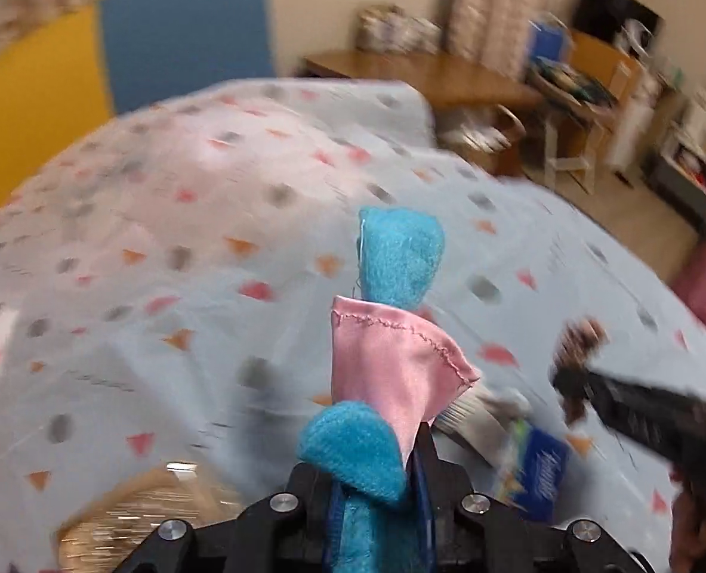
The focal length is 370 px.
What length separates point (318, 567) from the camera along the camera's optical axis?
5.9 centimetres

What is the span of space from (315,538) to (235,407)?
0.785 ft

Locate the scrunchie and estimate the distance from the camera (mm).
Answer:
[579,341], 210 mm

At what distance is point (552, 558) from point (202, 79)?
87.2cm

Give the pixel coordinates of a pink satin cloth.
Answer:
(397, 363)

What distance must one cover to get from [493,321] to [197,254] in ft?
1.11

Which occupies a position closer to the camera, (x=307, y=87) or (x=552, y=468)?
(x=552, y=468)

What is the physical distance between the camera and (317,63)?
36.32 inches

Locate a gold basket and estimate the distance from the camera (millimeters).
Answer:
(141,505), 140 millimeters

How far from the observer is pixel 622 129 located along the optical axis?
144.3 cm

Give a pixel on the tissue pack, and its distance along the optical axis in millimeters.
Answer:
[535, 477], 218 millimeters

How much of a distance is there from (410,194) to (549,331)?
25.8 centimetres

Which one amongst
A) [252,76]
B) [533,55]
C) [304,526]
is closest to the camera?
[304,526]

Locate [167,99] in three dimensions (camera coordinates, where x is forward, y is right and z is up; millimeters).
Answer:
(633, -391, 408)

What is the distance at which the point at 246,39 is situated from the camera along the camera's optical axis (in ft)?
2.16

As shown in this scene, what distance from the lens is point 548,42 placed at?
1.25 m

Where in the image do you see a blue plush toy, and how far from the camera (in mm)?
(401, 262), 137 mm

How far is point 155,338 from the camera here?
1.057 feet

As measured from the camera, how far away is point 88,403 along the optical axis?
272 mm

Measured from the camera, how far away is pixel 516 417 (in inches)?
10.71

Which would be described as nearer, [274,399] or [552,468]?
[552,468]

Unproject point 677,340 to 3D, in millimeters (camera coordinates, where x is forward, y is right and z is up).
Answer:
(342, 429, -54)
